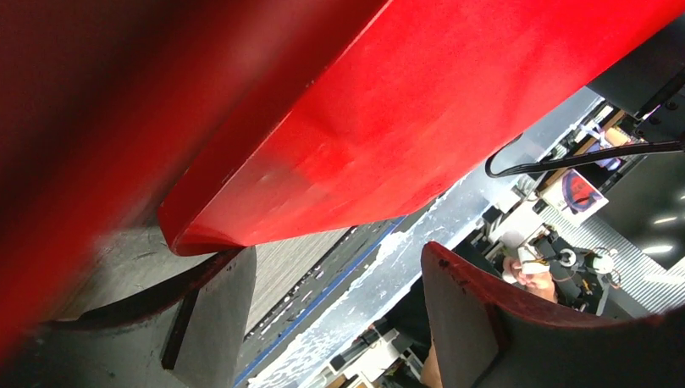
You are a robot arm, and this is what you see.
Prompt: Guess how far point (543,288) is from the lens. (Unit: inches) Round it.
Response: Approximately 33 in.

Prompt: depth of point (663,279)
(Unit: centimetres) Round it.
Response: Point (663,279) sits about 301 cm away.

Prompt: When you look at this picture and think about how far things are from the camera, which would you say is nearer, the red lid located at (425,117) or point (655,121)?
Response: The red lid located at (425,117) is nearer the lens.

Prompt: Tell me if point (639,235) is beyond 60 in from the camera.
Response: Yes

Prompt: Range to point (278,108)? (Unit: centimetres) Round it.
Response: 8 cm from the camera.

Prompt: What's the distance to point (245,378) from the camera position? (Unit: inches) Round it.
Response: That's 13 in.

